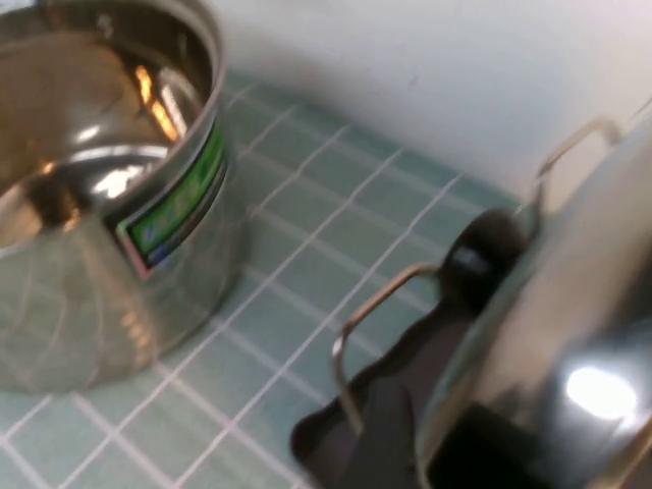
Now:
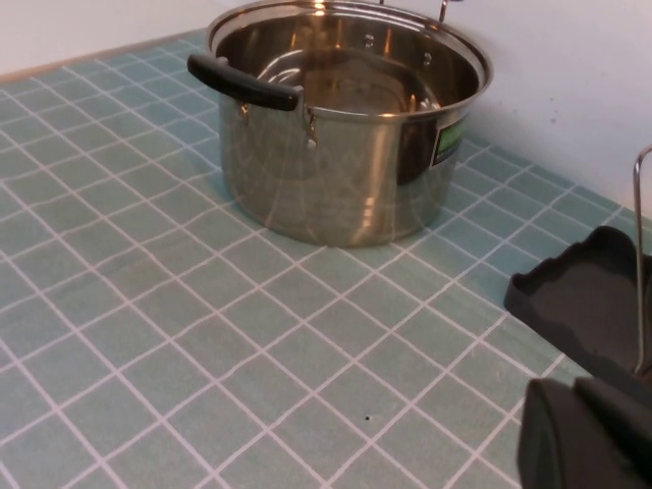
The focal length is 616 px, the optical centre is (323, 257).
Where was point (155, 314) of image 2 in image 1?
out of view
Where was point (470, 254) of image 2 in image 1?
[269, 359]
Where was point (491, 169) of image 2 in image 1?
[331, 179]
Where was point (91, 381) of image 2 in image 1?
out of view
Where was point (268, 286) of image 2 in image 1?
out of view
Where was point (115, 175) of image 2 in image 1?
out of view
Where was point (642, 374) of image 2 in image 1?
out of view
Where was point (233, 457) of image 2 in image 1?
out of view
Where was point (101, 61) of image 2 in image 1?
out of view
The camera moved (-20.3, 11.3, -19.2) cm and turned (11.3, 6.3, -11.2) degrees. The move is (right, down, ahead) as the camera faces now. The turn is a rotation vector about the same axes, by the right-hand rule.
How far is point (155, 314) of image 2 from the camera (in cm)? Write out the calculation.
Match in image 1: out of view, so can't triangulate
Depth by eye ≈ 42.5 cm
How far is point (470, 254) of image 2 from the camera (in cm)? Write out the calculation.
Match in image 1: (269, 359)
Lens distortion: small
Corrected for the turn = (269, 359) rotated by (-11.3, -6.3, 11.2) degrees = (163, 472)
Shift in x = 163 − 470 = -307 px
Pixels from centre = 163 − 323 = -160 px
Depth = (focal length × move right − pixels from centre × move ahead) / shift = (616 × (-20.3) − (-160) × (-19.2)) / (-307) = (-12504.8 − 3072) / (-307) = -15576.8 / (-307) = 50.7 cm
